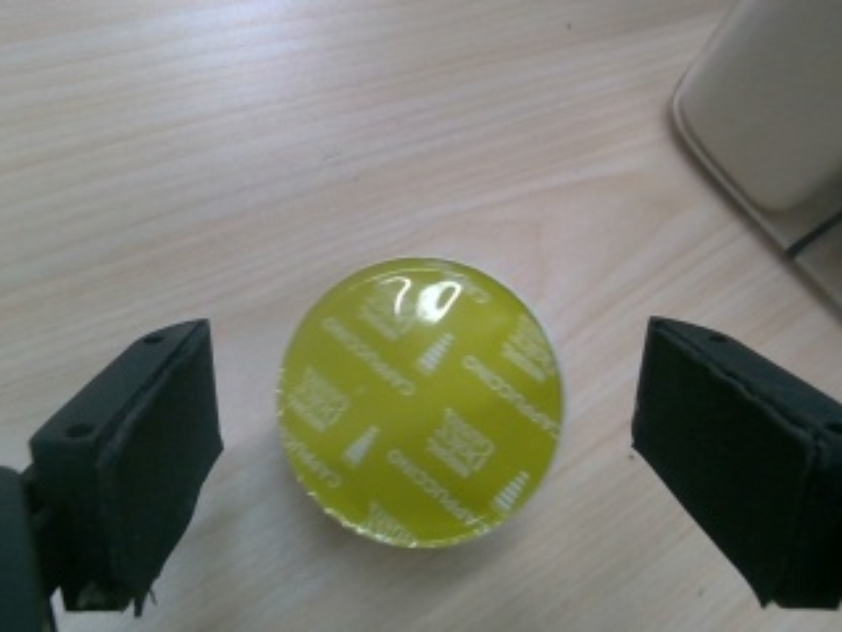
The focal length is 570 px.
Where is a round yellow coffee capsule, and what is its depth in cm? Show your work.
Position in the image: (419, 383)
Endpoints: (421, 259), (421, 546)
Apparent span = 546 - 259 = 287 px
True span ≈ 5.3 cm
Depth = focal length × true span / apparent span = 570 × 5.3 / 287 = 10.5 cm
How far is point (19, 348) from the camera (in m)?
0.136
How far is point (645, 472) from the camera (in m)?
0.147
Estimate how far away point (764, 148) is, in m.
0.180
